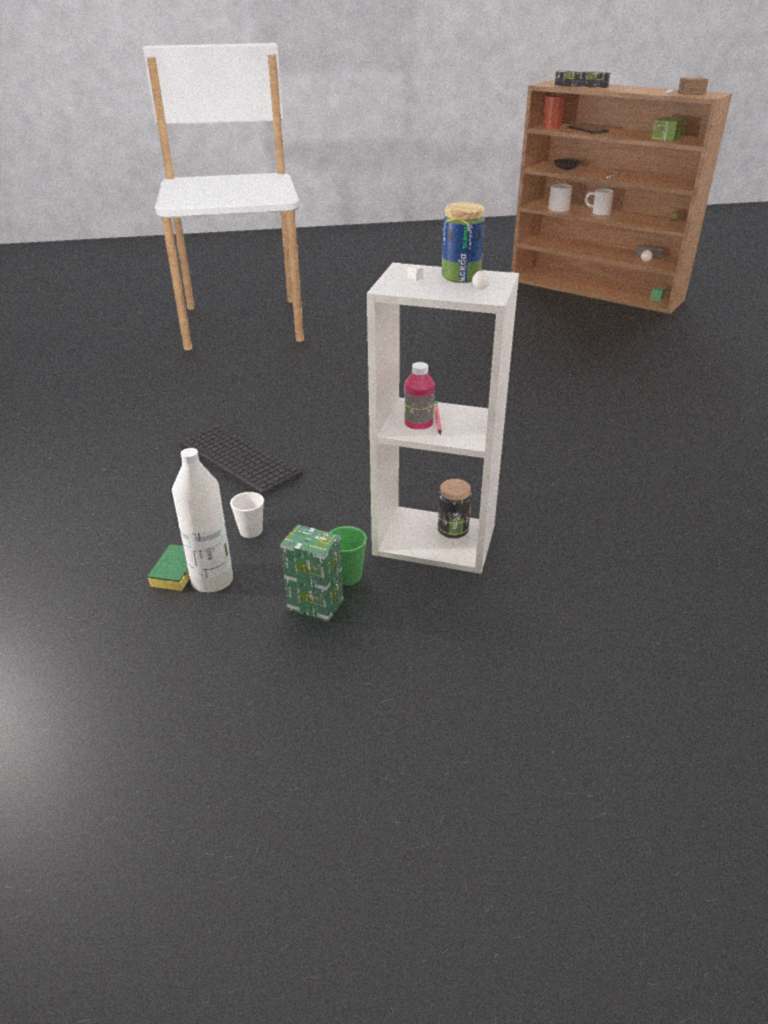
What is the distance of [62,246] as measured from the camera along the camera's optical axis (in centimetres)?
353.6

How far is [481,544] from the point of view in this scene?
1572 mm

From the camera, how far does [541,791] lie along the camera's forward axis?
119.1 centimetres

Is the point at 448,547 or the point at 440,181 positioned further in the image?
the point at 440,181

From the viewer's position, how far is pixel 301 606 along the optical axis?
1507mm

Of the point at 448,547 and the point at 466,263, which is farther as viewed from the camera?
the point at 448,547

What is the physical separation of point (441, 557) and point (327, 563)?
12.37 inches

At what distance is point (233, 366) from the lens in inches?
96.97

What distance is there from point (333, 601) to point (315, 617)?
5.0 centimetres

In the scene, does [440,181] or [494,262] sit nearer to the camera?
[494,262]

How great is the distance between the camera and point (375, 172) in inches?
145.17

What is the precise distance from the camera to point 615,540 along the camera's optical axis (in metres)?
1.707

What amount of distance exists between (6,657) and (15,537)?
0.392 m

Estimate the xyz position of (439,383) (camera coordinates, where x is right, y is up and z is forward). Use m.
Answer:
(0.172, 0.398, 2.353)

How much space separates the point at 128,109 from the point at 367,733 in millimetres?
3183

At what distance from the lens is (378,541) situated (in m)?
1.649

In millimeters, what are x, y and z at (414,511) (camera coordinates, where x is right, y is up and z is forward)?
(71, 1, 1779)
